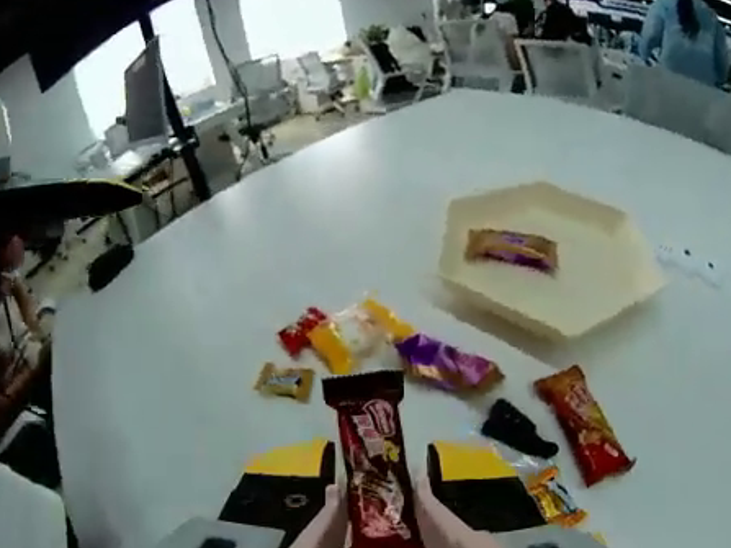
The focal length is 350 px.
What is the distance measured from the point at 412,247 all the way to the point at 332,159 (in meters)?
0.342

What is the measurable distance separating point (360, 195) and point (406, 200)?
66 mm

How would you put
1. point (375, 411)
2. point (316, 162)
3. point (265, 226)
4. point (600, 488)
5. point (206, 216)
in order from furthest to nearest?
point (316, 162) → point (206, 216) → point (265, 226) → point (600, 488) → point (375, 411)

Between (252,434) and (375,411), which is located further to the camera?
(252,434)

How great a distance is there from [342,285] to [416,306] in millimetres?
70

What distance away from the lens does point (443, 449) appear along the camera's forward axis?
3.61 inches

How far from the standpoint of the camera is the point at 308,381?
22.4 centimetres

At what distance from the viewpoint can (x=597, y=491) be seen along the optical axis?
0.142 metres

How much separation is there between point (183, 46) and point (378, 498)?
454.1 centimetres

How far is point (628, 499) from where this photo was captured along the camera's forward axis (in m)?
0.131

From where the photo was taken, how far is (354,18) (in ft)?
12.720

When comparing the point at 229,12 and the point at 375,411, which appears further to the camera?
the point at 229,12

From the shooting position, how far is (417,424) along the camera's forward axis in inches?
7.64

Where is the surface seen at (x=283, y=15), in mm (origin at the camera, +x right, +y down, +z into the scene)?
(-1093, -3314, 3449)

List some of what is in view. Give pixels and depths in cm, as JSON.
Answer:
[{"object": "scattered wrapped snacks", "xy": [345, 344], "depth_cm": 24.2}, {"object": "white bench", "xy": [182, 319], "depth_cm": 27.4}, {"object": "dark red snack bar", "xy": [373, 476], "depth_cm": 8.8}]

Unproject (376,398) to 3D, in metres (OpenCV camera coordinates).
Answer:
(0.004, 0.041, 0.109)

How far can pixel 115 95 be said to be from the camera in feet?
8.894

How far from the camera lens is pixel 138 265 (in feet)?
1.130
